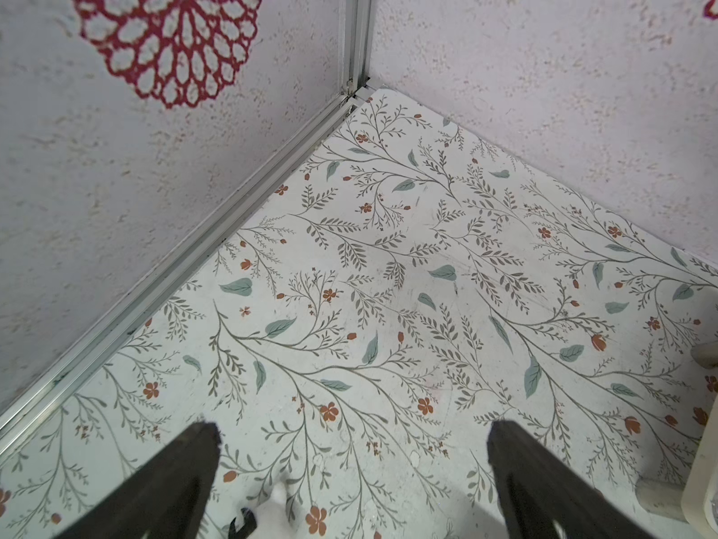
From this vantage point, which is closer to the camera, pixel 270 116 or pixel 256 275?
pixel 256 275

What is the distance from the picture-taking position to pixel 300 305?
1.021 ft

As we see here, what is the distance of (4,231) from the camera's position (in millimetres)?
226

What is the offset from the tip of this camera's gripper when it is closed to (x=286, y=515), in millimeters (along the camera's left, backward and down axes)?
(56, -136, 127)

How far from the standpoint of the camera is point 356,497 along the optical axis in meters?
0.251

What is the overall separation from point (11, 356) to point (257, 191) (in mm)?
273

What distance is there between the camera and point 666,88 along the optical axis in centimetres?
30.4

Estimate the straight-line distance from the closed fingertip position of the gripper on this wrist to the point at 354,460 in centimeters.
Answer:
19.6

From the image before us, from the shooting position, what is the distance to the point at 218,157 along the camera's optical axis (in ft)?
1.189

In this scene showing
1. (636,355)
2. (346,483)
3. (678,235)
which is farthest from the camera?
(678,235)

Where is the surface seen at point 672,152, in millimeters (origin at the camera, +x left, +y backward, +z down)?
(-352, -333, -123)

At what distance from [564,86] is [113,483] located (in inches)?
22.84

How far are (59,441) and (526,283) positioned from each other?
0.459 metres

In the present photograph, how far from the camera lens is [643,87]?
0.313 m

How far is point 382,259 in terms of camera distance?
33.7 cm

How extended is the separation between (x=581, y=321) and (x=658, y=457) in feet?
0.408

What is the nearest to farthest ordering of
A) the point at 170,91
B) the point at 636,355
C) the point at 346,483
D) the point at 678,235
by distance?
the point at 346,483, the point at 170,91, the point at 636,355, the point at 678,235

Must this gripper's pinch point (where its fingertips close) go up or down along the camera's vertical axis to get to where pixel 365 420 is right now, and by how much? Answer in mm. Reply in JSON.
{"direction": "down", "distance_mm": 78}

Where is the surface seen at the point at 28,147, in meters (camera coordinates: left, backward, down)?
(0.233, -0.213, -0.081)

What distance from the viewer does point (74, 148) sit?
23.6cm

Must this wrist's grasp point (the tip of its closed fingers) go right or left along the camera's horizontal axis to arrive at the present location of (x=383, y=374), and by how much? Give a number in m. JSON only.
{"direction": "right", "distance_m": 0.023}

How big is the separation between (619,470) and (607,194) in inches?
12.11

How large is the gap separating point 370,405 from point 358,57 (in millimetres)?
458

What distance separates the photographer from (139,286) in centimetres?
35.0

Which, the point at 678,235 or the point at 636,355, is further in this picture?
the point at 678,235

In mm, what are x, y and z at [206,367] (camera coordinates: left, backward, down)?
(142, -282, 85)
